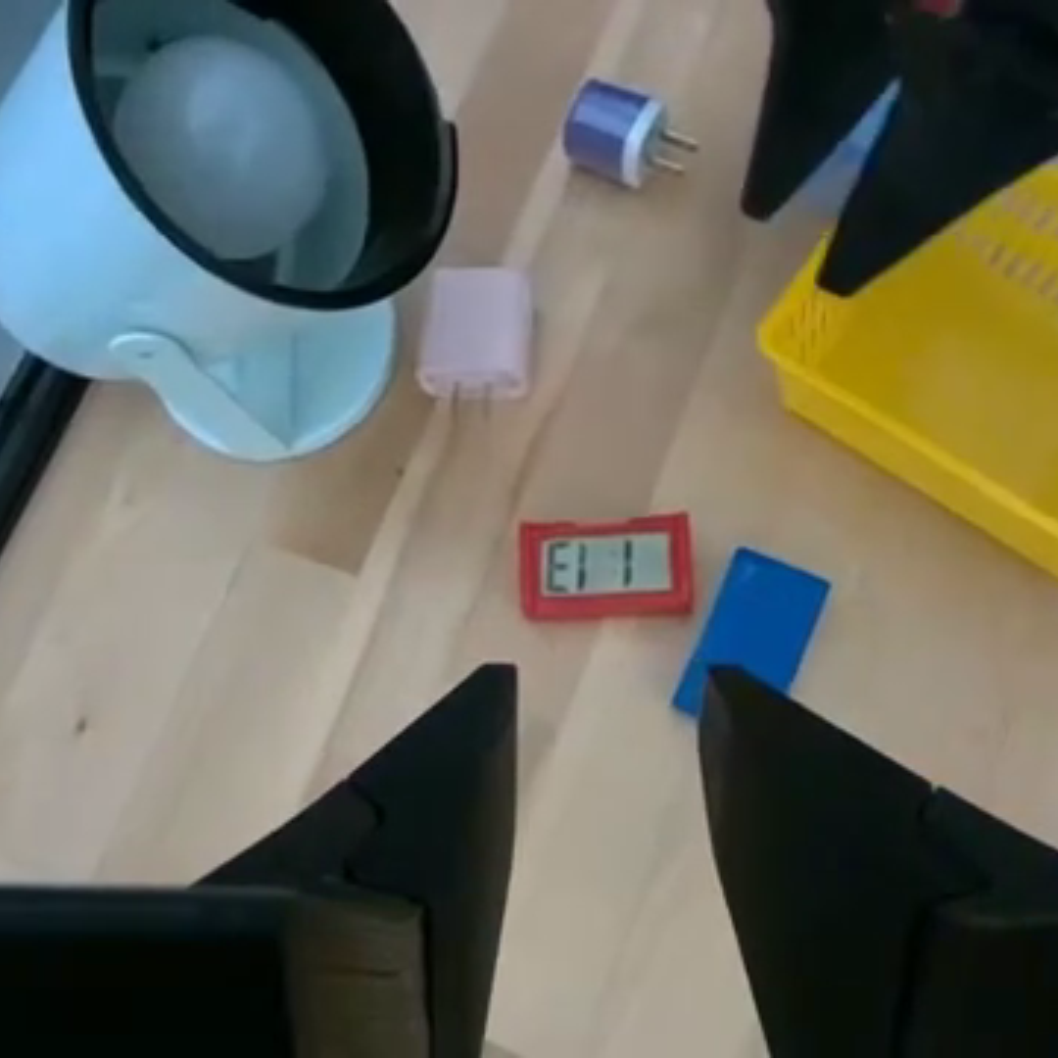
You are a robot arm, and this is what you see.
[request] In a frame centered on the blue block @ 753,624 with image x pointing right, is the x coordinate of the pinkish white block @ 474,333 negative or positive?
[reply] Negative.
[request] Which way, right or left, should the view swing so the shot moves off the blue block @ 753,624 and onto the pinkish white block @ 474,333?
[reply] Left.
